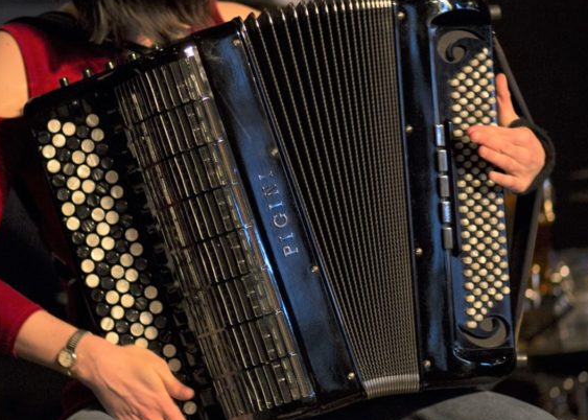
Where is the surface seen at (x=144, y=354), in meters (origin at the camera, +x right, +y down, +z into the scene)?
(-0.19, 0.18, 3.04)

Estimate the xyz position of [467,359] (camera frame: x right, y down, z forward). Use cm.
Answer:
(22, 19, 316)

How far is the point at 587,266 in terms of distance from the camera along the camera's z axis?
18.8 feet

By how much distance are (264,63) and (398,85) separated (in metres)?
0.18

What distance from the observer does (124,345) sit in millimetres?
3064

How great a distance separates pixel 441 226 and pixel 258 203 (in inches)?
10.0

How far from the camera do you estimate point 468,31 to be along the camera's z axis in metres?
3.14

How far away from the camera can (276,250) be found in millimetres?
3077

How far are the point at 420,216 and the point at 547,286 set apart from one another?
2460mm

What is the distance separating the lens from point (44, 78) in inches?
135

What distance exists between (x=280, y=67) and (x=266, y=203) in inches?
7.1

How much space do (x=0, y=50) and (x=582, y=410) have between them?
9.48 ft

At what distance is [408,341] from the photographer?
10.3 ft

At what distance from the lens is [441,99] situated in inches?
124

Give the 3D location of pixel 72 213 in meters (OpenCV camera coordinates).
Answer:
(-0.27, 0.00, 3.01)

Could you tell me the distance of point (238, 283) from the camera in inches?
120

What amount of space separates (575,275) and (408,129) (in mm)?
2617

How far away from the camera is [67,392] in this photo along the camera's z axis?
343 centimetres
